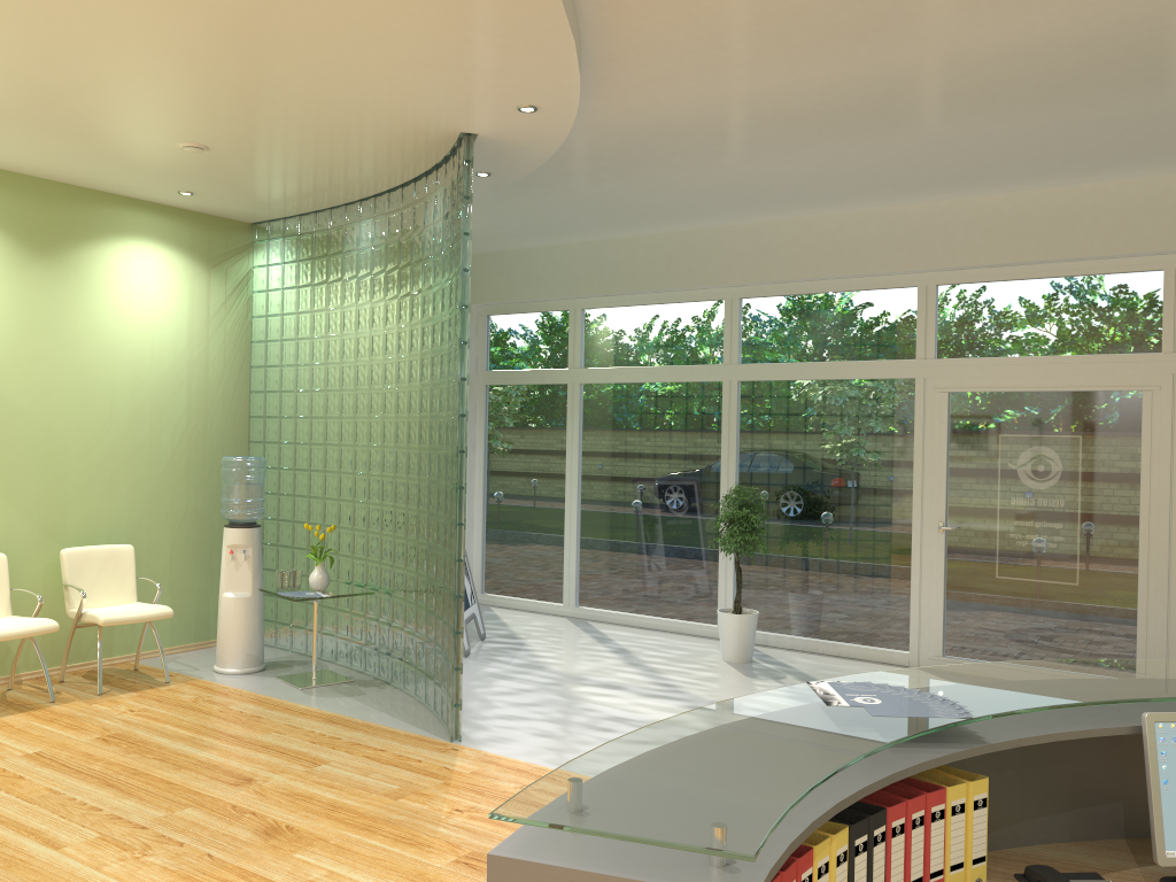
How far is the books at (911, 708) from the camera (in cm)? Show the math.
Opposite edges: (863, 707), (969, 711)
Actual size ≈ 22.4 cm
Size in the image = √((969 - 863)² + (711 - 707)²) = 106 px
Focal length ≈ 1020 px
Depth = focal length × actual size / size in the image = 1020 × 22.4 / 106 = 215.5 cm
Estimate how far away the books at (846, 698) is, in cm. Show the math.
Opposite edges: (814, 691), (893, 694)
Actual size ≈ 17.6 cm
Size in the image = √((893 - 814)² + (694 - 691)²) = 79 px
Depth = focal length × actual size / size in the image = 1020 × 17.6 / 79 = 227.2 cm
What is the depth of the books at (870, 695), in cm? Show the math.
Opposite edges: (832, 686), (903, 687)
Actual size ≈ 15.8 cm
Size in the image = √((903 - 832)² + (687 - 686)²) = 71 px
Depth = focal length × actual size / size in the image = 1020 × 15.8 / 71 = 227.0 cm
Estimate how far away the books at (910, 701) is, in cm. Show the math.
Opposite edges: (864, 707), (969, 711)
Actual size ≈ 22.9 cm
Size in the image = √((969 - 864)² + (711 - 707)²) = 105 px
Depth = focal length × actual size / size in the image = 1020 × 22.9 / 105 = 222.5 cm
